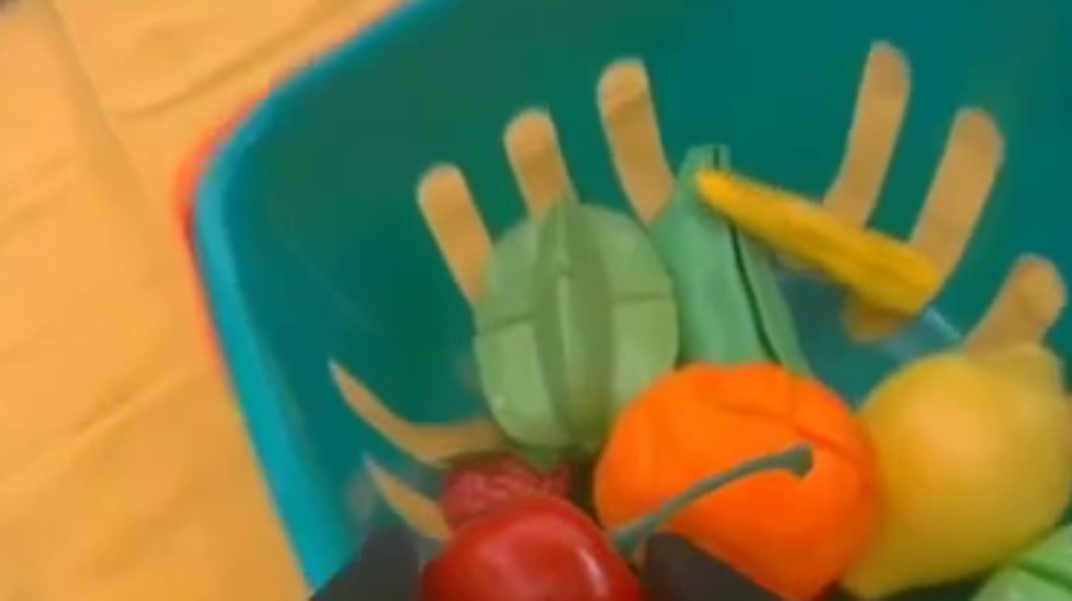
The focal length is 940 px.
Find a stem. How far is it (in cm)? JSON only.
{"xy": [790, 460], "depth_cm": 16.1}
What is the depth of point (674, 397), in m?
0.174
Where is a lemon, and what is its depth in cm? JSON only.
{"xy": [963, 417], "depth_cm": 18.0}
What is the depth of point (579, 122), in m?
0.243
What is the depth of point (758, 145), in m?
0.246
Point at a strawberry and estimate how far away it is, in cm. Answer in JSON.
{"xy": [489, 478], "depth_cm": 22.8}
